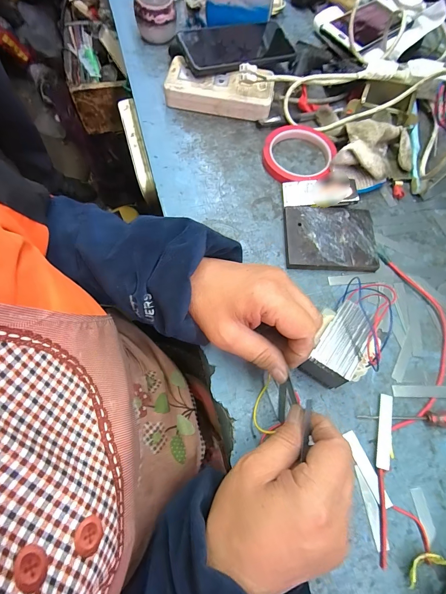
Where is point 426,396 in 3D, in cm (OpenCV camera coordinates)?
(20.4, 10.0, 30.4)

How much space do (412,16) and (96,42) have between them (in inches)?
22.08

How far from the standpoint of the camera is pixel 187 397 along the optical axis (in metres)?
0.356

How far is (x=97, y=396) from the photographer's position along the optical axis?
0.203 meters

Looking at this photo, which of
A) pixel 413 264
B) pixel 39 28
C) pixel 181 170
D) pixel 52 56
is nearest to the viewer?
pixel 413 264

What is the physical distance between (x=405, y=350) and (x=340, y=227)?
0.510 feet

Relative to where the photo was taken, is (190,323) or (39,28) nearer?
(190,323)

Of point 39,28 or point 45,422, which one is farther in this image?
point 39,28

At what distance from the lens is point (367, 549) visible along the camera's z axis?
0.843 ft

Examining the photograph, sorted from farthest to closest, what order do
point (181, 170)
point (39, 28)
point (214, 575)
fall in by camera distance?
point (39, 28)
point (181, 170)
point (214, 575)

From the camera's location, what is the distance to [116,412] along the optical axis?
0.695 ft

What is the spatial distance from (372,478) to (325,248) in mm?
234

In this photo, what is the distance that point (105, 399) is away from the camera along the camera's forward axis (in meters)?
0.209

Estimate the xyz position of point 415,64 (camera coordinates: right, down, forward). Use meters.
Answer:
(0.262, -0.317, 0.413)

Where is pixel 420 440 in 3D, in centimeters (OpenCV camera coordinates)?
(18.9, 13.7, 29.0)

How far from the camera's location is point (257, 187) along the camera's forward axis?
0.396 m

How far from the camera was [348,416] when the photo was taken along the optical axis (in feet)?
0.974

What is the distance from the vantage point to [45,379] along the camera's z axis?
0.582 ft

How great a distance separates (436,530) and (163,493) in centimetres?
24.3

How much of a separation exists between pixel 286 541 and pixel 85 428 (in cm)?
14.0

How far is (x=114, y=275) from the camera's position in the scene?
10.77 inches

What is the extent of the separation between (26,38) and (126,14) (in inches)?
62.16

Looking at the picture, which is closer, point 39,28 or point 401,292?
point 401,292
